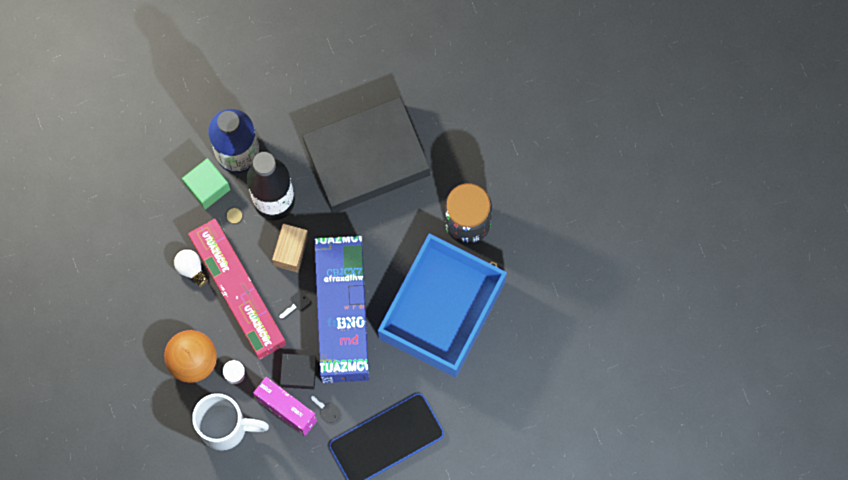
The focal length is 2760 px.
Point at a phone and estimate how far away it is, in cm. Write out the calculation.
Position in the image: (387, 439)
Edge pixels: (339, 466), (433, 413)
Size in pixels = sqrt((433 - 339)**2 + (466 - 413)**2) = 108 px
Physical size ~ 15.3 cm
Depth = focal length * physical size / size in pixels = 2760 * 15.3 / 108 = 391.0 cm
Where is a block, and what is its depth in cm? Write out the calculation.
Position in the image: (298, 371)
Edge pixels: (281, 370), (315, 372)
Size in pixels = sqrt((315 - 281)**2 + (372 - 370)**2) = 34 px
Physical size ~ 4.8 cm
Depth = focal length * physical size / size in pixels = 2760 * 4.8 / 34 = 389.6 cm
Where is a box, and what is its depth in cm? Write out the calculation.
Position in the image: (366, 155)
Edge pixels: (317, 174), (416, 135)
Size in pixels = sqrt((416 - 317)**2 + (174 - 135)**2) = 106 px
Physical size ~ 15.3 cm
Depth = focal length * physical size / size in pixels = 2760 * 15.3 / 106 = 398.4 cm
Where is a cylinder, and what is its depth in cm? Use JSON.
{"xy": [234, 372], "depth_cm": 392.6}
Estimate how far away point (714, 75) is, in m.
4.04
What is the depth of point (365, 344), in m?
3.89
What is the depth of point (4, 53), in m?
4.05
